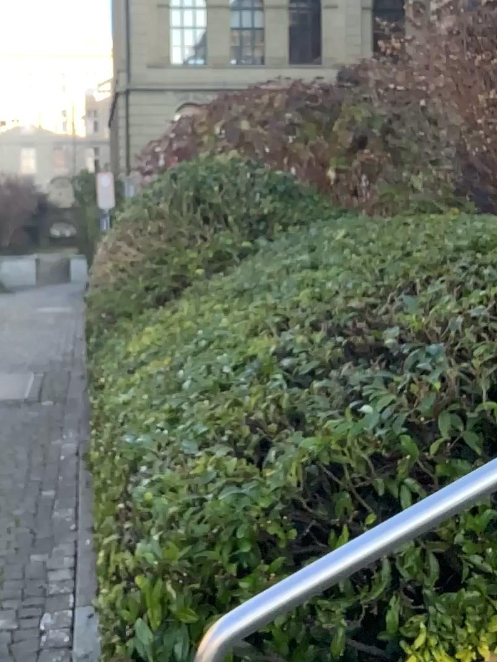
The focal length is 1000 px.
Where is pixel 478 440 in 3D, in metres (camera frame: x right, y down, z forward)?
(0.56, 0.26, 2.49)

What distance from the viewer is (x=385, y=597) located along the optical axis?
2.56 metres

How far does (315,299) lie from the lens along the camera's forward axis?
13.4ft

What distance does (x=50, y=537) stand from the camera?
5035 millimetres

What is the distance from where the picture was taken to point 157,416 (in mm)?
3630

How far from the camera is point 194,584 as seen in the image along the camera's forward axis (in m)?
2.55

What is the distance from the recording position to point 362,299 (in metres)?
3.79

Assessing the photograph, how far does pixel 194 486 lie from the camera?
273 cm

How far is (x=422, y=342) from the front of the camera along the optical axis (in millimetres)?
2971

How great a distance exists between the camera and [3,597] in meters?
4.33

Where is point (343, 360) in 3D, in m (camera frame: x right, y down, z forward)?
(0.30, 0.09, 3.15)

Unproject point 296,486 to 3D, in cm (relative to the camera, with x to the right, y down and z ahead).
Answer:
(12, 38, 250)
